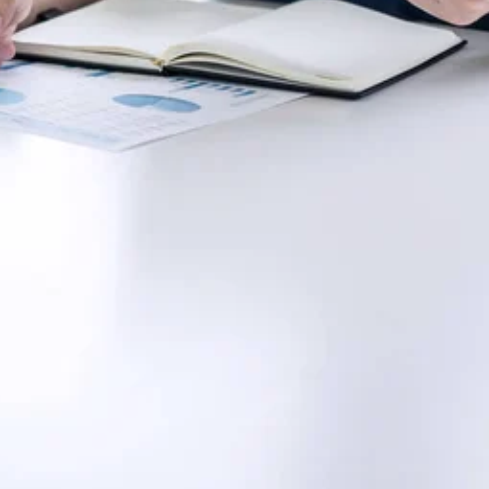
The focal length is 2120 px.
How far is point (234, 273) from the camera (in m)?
1.077
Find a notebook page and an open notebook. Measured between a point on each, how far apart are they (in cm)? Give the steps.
Notebook page: pixel (328, 45), depth ~ 142.5 cm
Open notebook: pixel (242, 43), depth ~ 139.2 cm
Gap across the image ~ 6.2 cm
Depth gap = 142.5 - 139.2 = 3.3 cm
Distance = sqrt(gap across the image**2 + depth gap**2) = sqrt(6.2**2 + 3.3**2) = 7.0 cm
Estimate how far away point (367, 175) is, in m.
1.202
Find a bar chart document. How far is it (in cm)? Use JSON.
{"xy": [68, 100], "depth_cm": 134.2}
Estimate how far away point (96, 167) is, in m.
1.218
